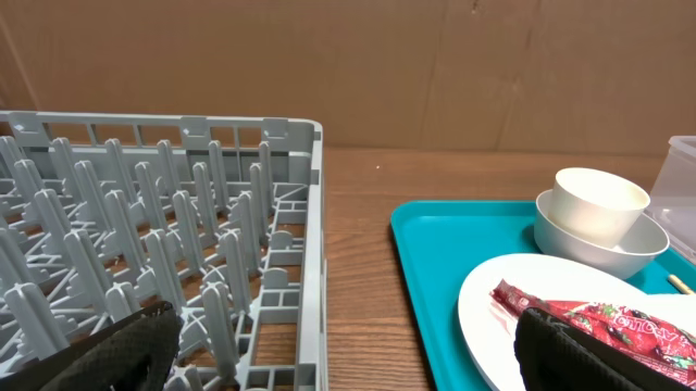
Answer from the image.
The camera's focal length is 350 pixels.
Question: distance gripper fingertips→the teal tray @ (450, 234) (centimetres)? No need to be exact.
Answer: It measures 33 cm.

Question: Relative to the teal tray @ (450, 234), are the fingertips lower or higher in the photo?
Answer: The fingertips are lower in the photo.

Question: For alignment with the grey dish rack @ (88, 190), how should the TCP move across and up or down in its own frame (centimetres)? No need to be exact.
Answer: Shift 25 cm to the left and 7 cm down.

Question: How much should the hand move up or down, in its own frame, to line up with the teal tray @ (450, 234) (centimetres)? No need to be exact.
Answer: The up/down offset of the teal tray @ (450, 234) from the tool axis, in the gripper frame, is 15 cm down.

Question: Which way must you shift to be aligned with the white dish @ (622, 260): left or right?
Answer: Right.

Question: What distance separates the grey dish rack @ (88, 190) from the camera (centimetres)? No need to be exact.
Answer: Estimated at 33 cm.

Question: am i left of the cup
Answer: Yes.

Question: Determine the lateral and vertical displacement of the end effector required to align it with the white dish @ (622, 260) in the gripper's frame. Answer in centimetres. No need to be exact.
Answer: The sideways and vertical offset from the gripper's axis to the white dish @ (622, 260) is 25 cm to the right and 12 cm down.

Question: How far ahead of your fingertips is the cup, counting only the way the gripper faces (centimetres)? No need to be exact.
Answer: 23 cm ahead.

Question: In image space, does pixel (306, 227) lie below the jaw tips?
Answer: No.

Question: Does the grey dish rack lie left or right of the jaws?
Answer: Left, no doubt.

